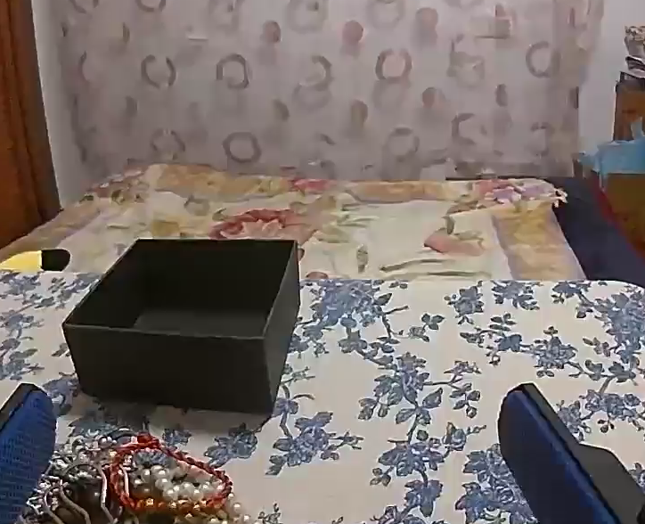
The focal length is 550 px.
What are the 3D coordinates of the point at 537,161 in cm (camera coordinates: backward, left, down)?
(-213.7, -89.9, -40.6)

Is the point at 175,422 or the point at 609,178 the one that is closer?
the point at 175,422

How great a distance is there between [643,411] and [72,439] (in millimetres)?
349

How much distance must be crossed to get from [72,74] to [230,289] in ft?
7.113

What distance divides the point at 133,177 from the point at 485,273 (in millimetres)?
1006

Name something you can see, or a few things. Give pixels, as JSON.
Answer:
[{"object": "red cord bracelet", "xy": [174, 471]}, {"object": "black box", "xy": [191, 333]}]

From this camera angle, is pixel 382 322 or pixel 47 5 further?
pixel 47 5

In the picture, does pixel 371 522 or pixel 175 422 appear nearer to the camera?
pixel 371 522

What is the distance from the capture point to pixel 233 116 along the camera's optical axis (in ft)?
7.152

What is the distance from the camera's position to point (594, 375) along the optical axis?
329 mm

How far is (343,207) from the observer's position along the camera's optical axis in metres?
1.393

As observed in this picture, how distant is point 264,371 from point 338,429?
0.054 metres

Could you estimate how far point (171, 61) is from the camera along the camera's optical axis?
2097 millimetres

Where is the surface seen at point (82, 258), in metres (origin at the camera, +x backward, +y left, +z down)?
(-1.073, 0.500, -0.004)

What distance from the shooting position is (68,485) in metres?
0.241

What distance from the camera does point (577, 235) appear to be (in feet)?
3.884

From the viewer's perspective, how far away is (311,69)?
2083 mm

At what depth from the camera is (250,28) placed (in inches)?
79.89
